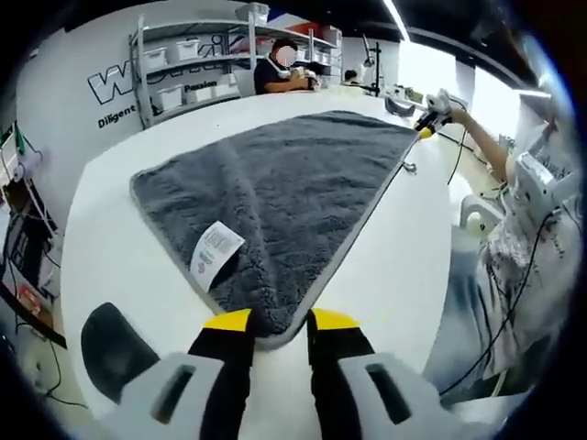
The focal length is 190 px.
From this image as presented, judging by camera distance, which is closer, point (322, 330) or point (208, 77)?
point (322, 330)

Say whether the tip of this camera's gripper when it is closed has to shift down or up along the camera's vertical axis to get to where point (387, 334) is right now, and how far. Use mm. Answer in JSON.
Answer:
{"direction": "down", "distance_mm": 29}

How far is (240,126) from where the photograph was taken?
0.466 m

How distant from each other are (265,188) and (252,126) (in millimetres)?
326

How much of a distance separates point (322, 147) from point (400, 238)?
21.6 centimetres

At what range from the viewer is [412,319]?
11.0cm

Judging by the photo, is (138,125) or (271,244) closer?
(271,244)

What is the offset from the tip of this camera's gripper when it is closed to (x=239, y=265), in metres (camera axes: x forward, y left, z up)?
(0.024, 0.035, 0.016)

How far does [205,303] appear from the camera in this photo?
12.8 cm

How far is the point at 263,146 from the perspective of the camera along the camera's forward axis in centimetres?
31.4

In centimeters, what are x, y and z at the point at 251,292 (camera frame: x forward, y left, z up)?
(13.3, 2.6, -5.2)

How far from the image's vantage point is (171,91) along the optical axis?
154.0cm

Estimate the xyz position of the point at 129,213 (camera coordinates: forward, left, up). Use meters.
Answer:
(0.212, 0.228, 0.012)

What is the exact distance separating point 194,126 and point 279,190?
1.737 feet

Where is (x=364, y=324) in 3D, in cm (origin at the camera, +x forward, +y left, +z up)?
(11.4, -5.4, -7.2)

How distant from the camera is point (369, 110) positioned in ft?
2.384

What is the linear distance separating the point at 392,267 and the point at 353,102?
1090 millimetres

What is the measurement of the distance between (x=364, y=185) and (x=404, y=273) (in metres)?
0.132

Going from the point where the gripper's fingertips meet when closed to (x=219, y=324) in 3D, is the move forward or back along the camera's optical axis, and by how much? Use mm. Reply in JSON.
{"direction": "back", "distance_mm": 37}

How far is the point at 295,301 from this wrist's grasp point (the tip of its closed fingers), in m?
0.012

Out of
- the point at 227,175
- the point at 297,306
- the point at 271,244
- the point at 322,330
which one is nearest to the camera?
the point at 322,330

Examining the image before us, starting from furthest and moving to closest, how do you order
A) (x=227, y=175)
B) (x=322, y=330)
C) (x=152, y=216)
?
(x=227, y=175), (x=152, y=216), (x=322, y=330)

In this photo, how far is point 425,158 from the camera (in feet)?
1.097

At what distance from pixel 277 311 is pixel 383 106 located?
126.3cm

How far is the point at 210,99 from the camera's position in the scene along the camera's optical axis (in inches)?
73.82

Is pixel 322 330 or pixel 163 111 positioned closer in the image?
pixel 322 330

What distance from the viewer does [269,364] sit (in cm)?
9.7
